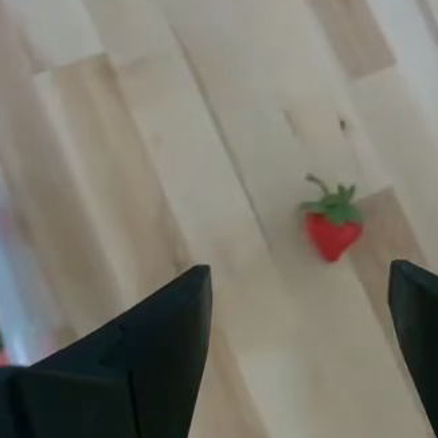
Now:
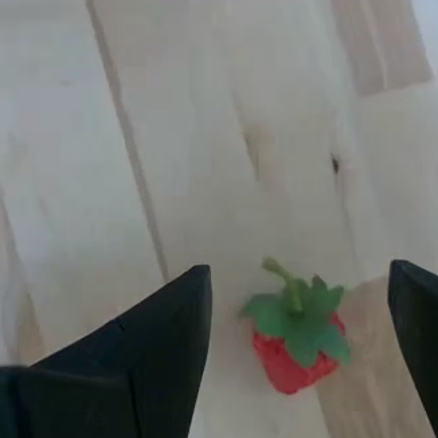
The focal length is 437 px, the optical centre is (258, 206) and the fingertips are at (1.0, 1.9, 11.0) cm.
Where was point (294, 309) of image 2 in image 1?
[329, 204]
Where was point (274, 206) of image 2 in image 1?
[307, 149]
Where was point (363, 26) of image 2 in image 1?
[346, 37]
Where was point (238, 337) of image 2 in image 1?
[296, 230]
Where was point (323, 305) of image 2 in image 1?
[345, 198]
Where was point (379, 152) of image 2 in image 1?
[369, 113]
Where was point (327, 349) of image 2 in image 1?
[353, 219]
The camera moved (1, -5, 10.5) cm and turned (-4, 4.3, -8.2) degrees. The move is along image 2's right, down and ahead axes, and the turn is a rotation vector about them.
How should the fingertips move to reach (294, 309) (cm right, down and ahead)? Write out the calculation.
Same point in image 1: (329, 204)
Lens distortion: small
Without the rotation = (329, 204) rotated by (4, -4.3, 8.2) degrees = (298, 181)
Shift in y = 181 - 309 = -128 px
Pixels from centre = 181 - 206 = -25 px
Depth = (focal length * move down - pixels from centre * move ahead) / shift = (437 * (-5) - (-25) * 10.5) / (-128) = (-2185 - (-262.5)) / (-128) = -1922.5 / (-128) = 15.0 cm
Right of the camera = (x - centre x) * depth / focal length = (294 - 258) * 15.0 / 437 = 1.2 cm
Down from the camera = (y - centre y) * depth / focal length = (309 - 206) * 15.0 / 437 = 3.5 cm
Offset = (right, down, depth) - fingertips = (1.2, 3.5, 15.0) - (1.0, 1.9, 11.0) = (0.2, 1.6, 4.0) cm
Would closing now pinch that exact spot? no
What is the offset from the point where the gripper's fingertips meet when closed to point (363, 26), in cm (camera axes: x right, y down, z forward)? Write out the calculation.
Same point in image 1: (346, 37)
Lens distortion: small
Without the rotation = (346, 37) rotated by (4, -4.3, 8.2) degrees = (340, 16)
Shift in x = 340 - 363 = -23 px
Pixels from centre = 340 - 258 = 82 px
Depth = (focal length * move right - pixels from centre * move ahead) / shift = (437 * 1 - 82 * 10.5) / (-23) = (437 - 861) / (-23) = -424 / (-23) = 18.4 cm
Right of the camera = (x - centre x) * depth / focal length = (363 - 258) * 18.4 / 437 = 4.4 cm
Down from the camera = (y - centre y) * depth / focal length = (26 - 206) * 18.4 / 437 = -7.6 cm
Offset = (right, down, depth) - fingertips = (4.4, -7.6, 18.4) - (1.0, 1.9, 11.0) = (3.4, -9.5, 7.4) cm
Would closing now pinch that exact spot? no
